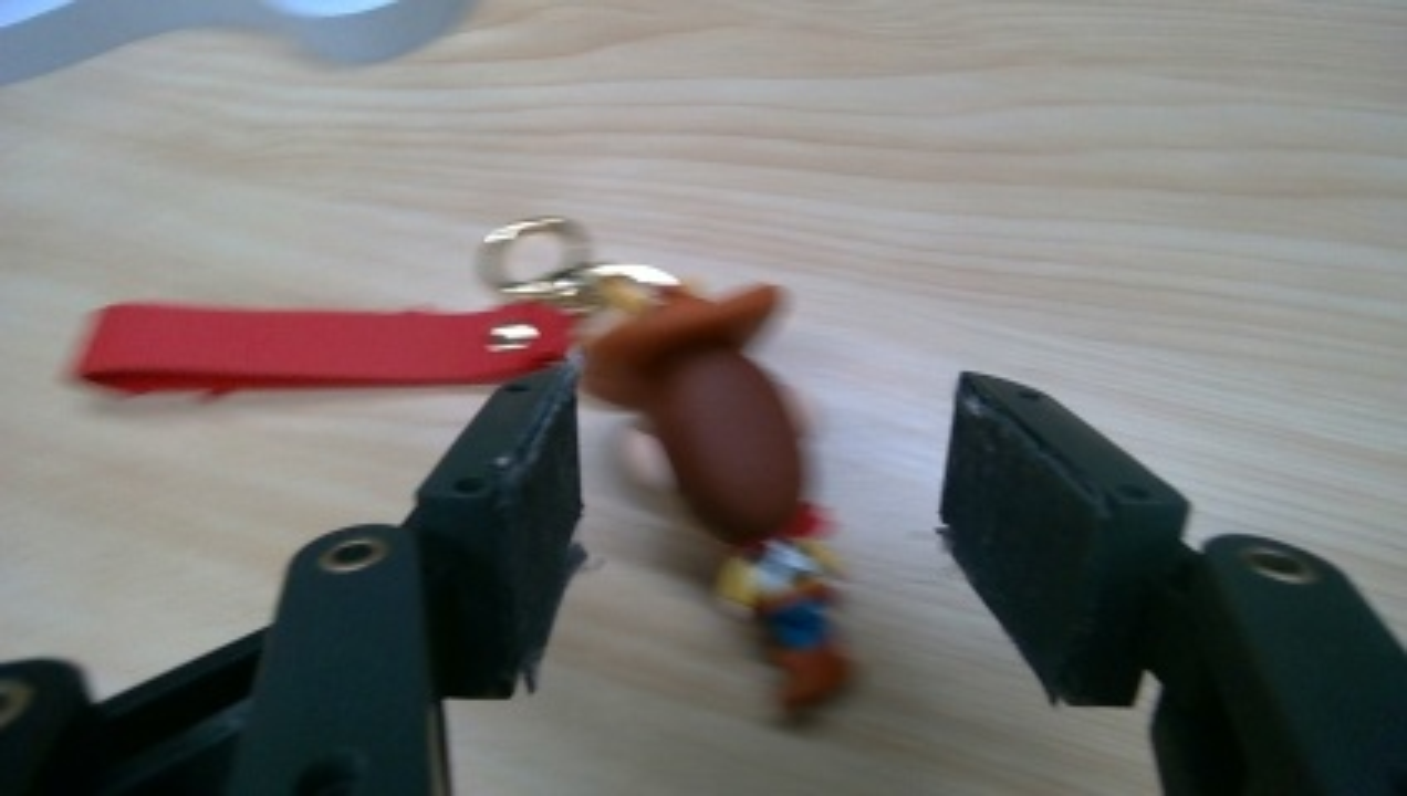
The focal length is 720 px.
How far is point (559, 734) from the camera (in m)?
0.121
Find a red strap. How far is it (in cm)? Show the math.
Pixel: (164, 346)
Opposite edges: (84, 350), (565, 346)
Span in the image = sqrt((565 - 84)^2 + (350 - 346)^2) = 481 px
Actual span: about 10.5 cm
Distance = focal length * actual span / span in the image = 720 * 10.5 / 481 = 15.7 cm
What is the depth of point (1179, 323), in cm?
15.2
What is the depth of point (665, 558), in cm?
13.5
